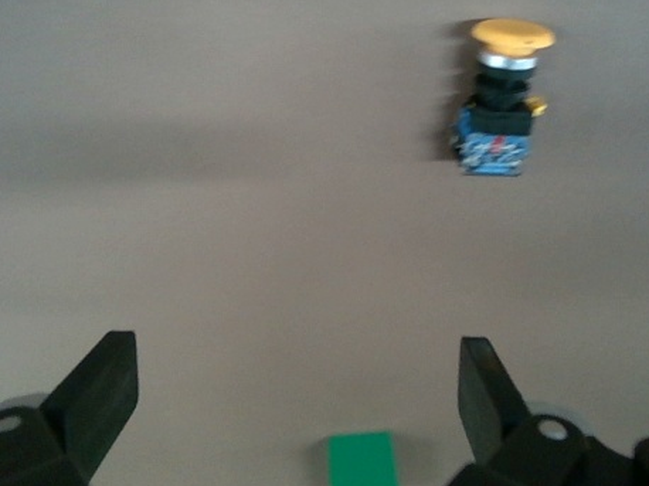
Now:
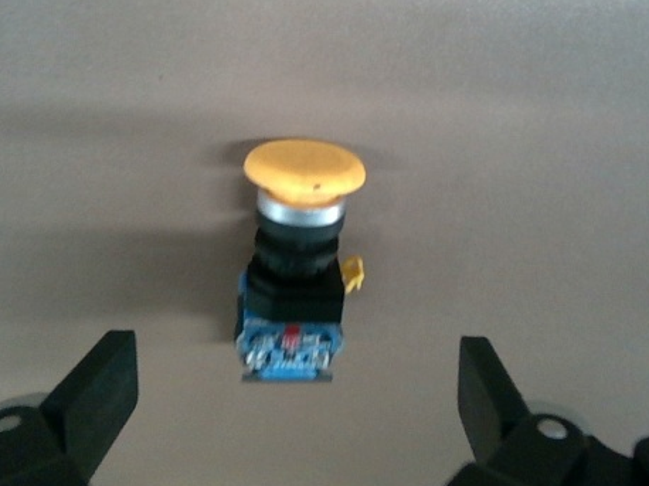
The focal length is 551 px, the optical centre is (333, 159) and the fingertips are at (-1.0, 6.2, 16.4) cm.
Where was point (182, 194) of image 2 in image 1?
[423, 58]
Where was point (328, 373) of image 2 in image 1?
[518, 171]
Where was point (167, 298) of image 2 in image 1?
[406, 128]
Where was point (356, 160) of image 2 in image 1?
[544, 29]
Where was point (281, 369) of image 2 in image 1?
[488, 166]
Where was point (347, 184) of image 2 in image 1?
[545, 42]
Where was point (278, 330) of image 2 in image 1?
[489, 140]
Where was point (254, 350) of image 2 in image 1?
[472, 154]
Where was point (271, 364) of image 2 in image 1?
[482, 164]
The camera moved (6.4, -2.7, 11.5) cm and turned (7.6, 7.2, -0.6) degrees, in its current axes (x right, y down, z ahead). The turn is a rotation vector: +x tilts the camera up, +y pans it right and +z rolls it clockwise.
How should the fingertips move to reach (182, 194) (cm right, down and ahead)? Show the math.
Match in image 1: (423, 58)
Lens distortion: small
Corrected for the turn = (423, 58) rotated by (-7.6, -7.2, 0.6) degrees = (353, 134)
Parallax in x = 353 − 182 = 171 px
Pixels from centre = 353 − 333 = 20 px
Depth = (focal length × move right − pixels from centre × move ahead) / parallax = (551 × 6.4 − 20 × 11.5) / 171 = (3526.4 − 230) / 171 = 3296.4 / 171 = 19.3 cm
Right of the camera = (x − centre x) × depth / focal length = (182 − 333) × 19.3 / 551 = -5.3 cm
Down from the camera = (y − centre y) × depth / focal length = (194 − 159) × 19.3 / 551 = 1.2 cm
From the fingertips = (right, down, depth) − fingertips = (-5.3, 1.2, 19.3) − (-1.0, 6.2, 16.4) = (-4.3, -5.0, 2.9) cm
Would the fingertips close on that exact spot? no
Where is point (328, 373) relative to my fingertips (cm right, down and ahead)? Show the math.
Match in image 1: (518, 171)
Lens distortion: small
Corrected for the turn = (518, 171) rotated by (-7.6, -7.2, 0.6) degrees = (445, 245)
Parallax in y = 245 − 373 = -128 px
Pixels from centre = 245 − 159 = 86 px
Depth = (focal length × move down − pixels from centre × move ahead) / parallax = (551 × (-2.7) − 86 × 11.5) / (-128) = (-1487.7 − 989) / (-128) = -2476.7 / (-128) = 19.3 cm
Right of the camera = (x − centre x) × depth / focal length = (328 − 333) × 19.3 / 551 = -0.2 cm
Down from the camera = (y − centre y) × depth / focal length = (373 − 159) × 19.3 / 551 = 7.5 cm
From the fingertips = (right, down, depth) − fingertips = (-0.2, 7.5, 19.3) − (-1.0, 6.2, 16.4) = (0.8, 1.3, 2.9) cm
Would the fingertips close on that exact spot? no
